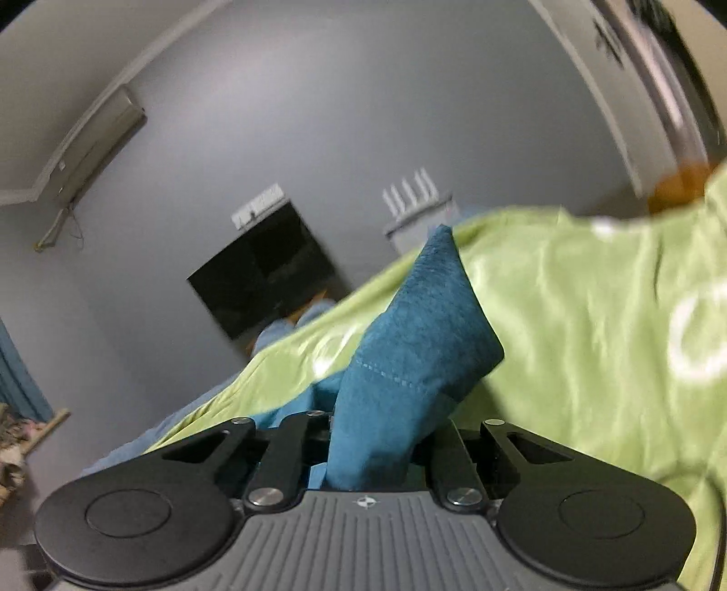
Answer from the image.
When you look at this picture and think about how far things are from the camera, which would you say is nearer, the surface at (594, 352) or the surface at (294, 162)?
The nearer one is the surface at (594, 352).
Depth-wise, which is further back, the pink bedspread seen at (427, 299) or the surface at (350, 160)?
I don't see any pink bedspread in this image.
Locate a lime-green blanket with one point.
(591, 318)
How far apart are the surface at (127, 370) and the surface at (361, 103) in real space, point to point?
Best guess: 8.1 feet.
